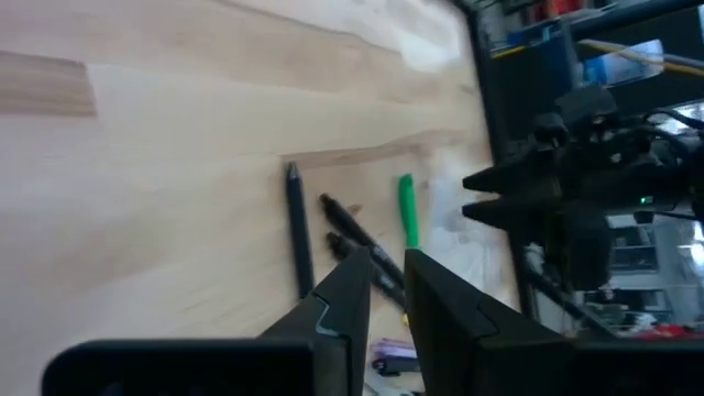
The black pen at [294, 183], left or right of the fingertips, and how much?
(A) 49 mm right (B) 49 mm left
Answer: (B) 49 mm left
What is the forward (approach-axis) distance from the jaw tips to the black pen at [294, 183]?
(A) 210 mm (B) 119 mm
Answer: (B) 119 mm
